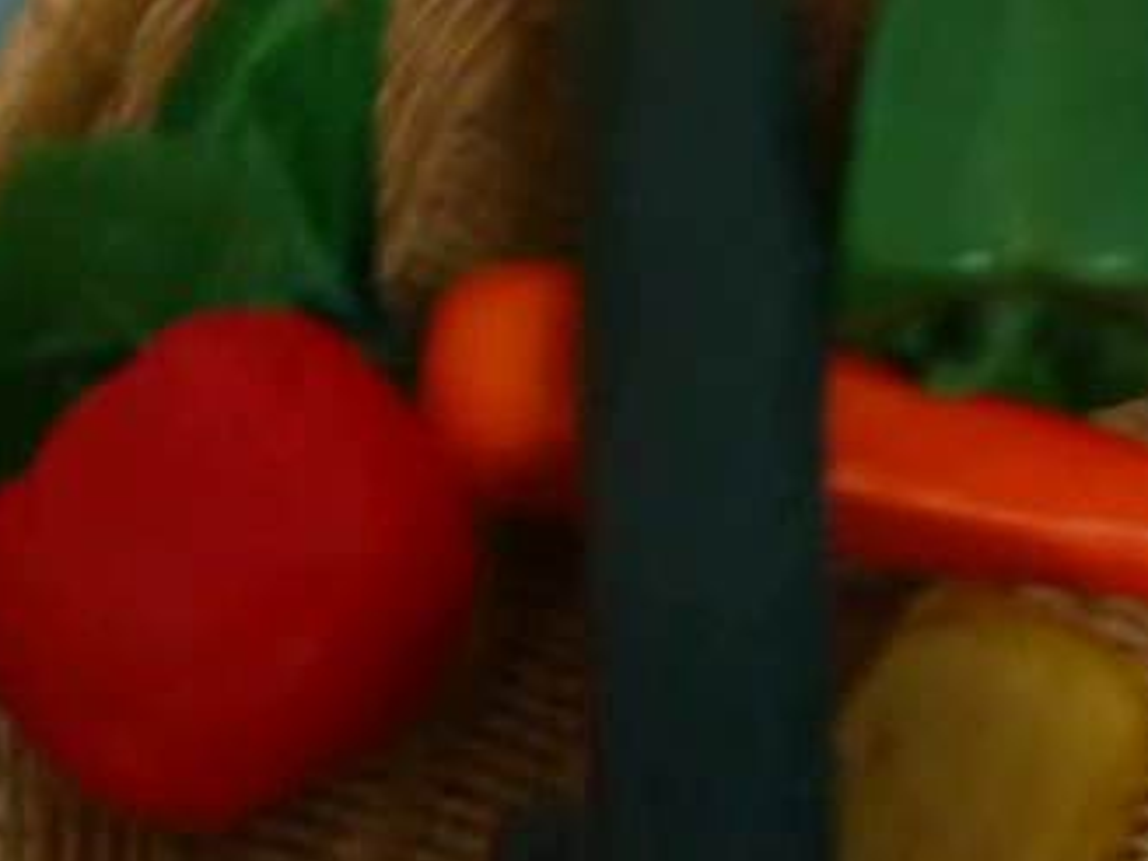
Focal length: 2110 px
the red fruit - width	7.5 cm
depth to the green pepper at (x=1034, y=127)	33.1 cm
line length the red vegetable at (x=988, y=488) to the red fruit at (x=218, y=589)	12.6 cm
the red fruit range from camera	30.5 cm
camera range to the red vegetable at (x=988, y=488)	34.8 cm
